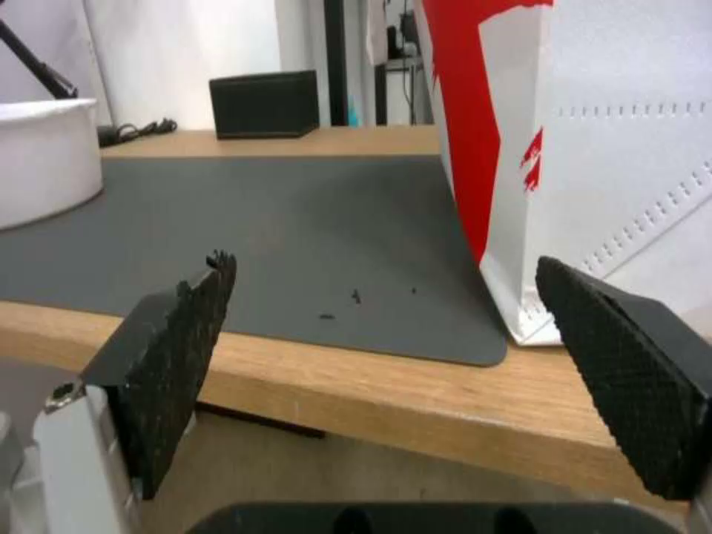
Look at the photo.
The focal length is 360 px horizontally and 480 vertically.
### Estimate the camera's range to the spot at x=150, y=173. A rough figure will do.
62 centimeters

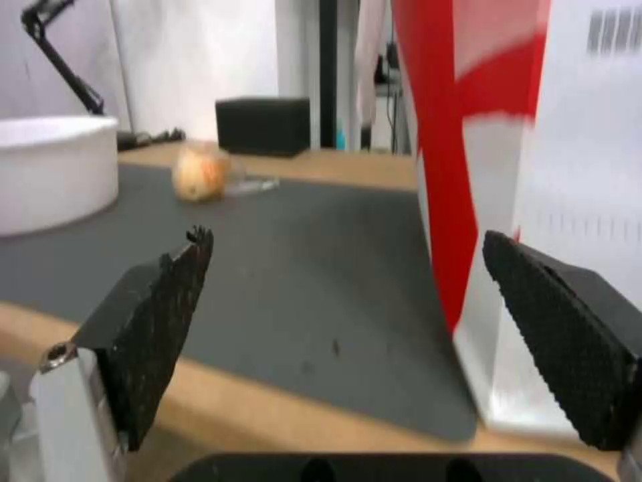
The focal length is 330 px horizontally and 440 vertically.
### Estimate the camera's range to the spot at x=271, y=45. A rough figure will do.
84 centimeters

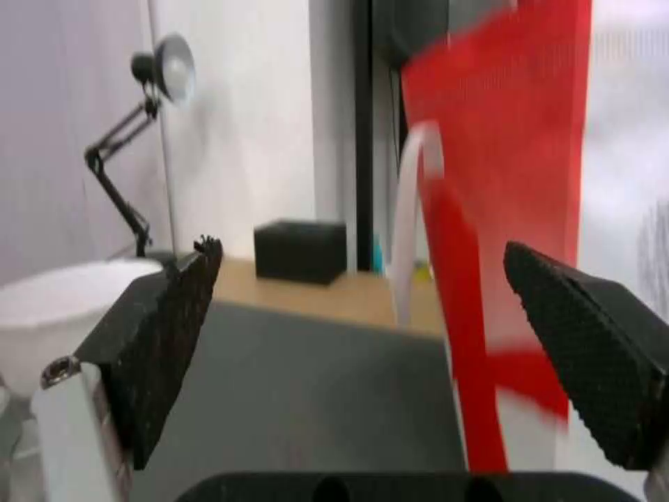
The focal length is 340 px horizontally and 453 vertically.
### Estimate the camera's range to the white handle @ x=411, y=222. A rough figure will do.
28 centimeters

